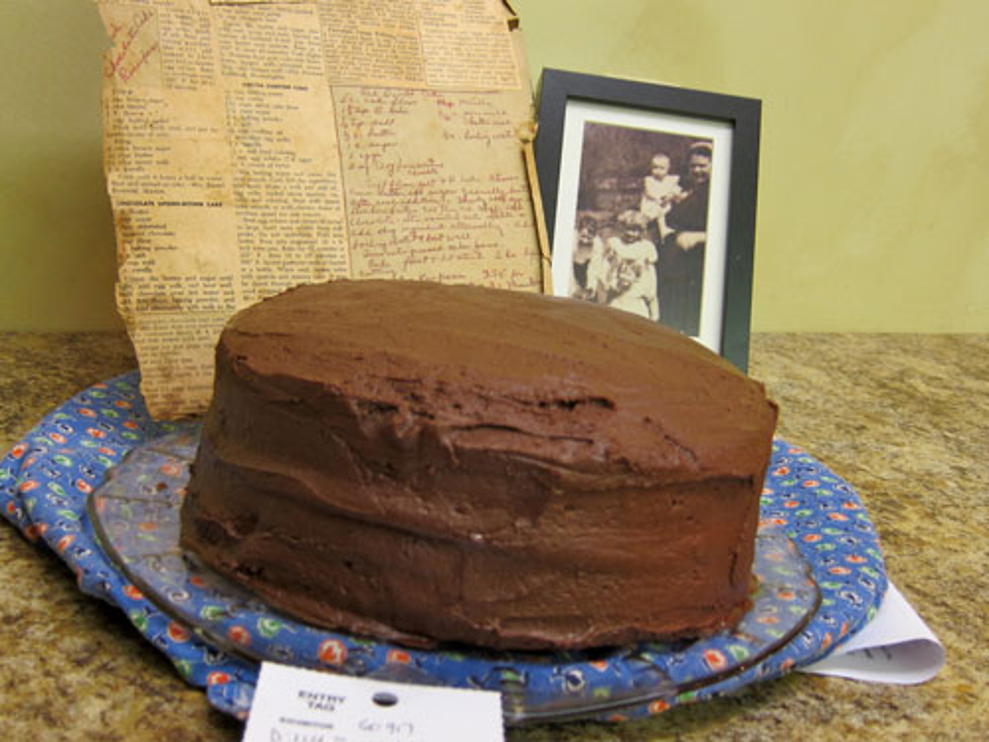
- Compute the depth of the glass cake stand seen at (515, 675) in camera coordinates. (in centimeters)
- 58.2 cm
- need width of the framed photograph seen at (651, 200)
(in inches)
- 5.5 in
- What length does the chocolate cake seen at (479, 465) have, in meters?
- 0.210 m
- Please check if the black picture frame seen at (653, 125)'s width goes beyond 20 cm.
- No
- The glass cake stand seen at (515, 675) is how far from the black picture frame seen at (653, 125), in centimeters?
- 44.2 cm
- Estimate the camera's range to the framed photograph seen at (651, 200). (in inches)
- 36.7 in
